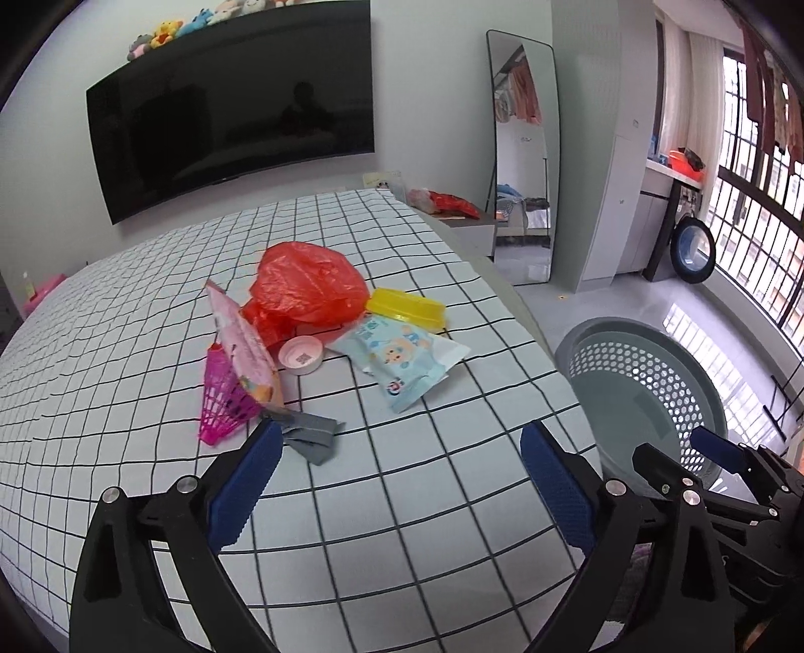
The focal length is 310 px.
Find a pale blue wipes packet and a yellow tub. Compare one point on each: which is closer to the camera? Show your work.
Pale blue wipes packet: pixel (402, 359), depth ≈ 22.5 cm
Yellow tub: pixel (407, 308), depth ≈ 24.9 cm
Compare the depths: 22.5 < 24.9
Answer: pale blue wipes packet
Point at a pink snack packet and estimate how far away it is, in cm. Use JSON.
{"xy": [244, 347], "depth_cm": 20.1}
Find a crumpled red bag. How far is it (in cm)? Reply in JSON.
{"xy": [309, 282], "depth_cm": 23.3}
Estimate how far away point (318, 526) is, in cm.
16.1
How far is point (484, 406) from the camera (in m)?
0.228
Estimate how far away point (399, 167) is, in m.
1.366
